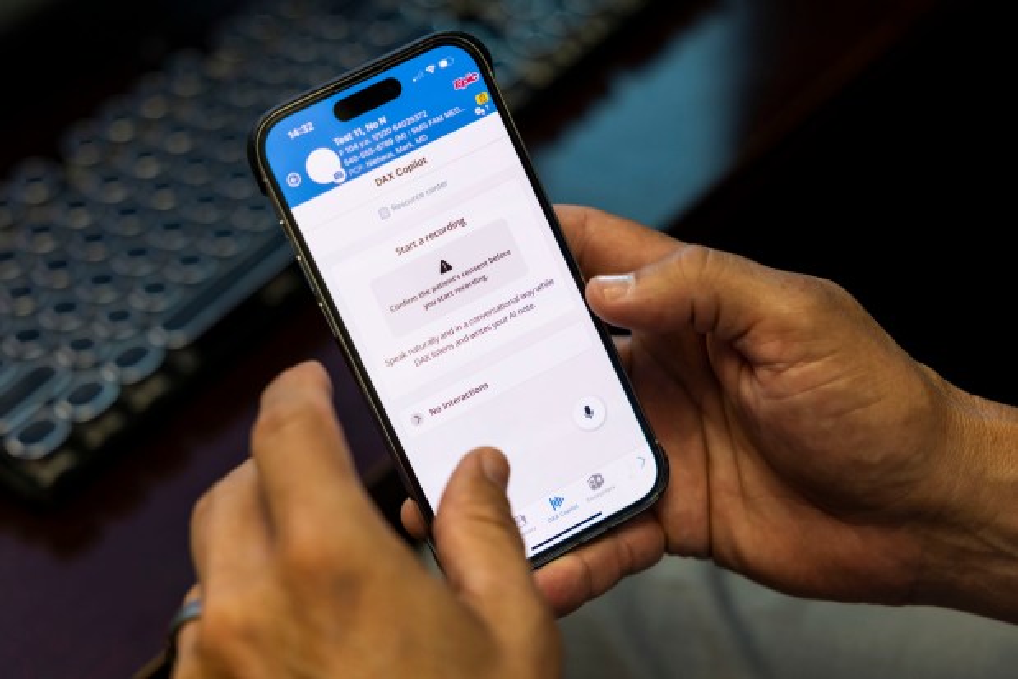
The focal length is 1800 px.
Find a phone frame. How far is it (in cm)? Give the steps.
Pixel: (336, 318)
Endpoints: (331, 81), (587, 540)
Size in pixels = sqrt((587 - 331)**2 + (540 - 81)**2) = 526 px
True size ~ 13.9 cm
Distance = focal length * true size / size in pixels = 1800 * 13.9 / 526 = 47.6 cm
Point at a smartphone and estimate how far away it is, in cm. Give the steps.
Pixel: (456, 288)
Endpoints: (342, 76), (594, 535)
Size in pixels = sqrt((594 - 342)**2 + (535 - 76)**2) = 524 px
True size ~ 14.1 cm
Distance = focal length * true size / size in pixels = 1800 * 14.1 / 524 = 48.4 cm
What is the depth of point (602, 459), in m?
0.494
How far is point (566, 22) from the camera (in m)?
0.568
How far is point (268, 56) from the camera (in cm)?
56.7
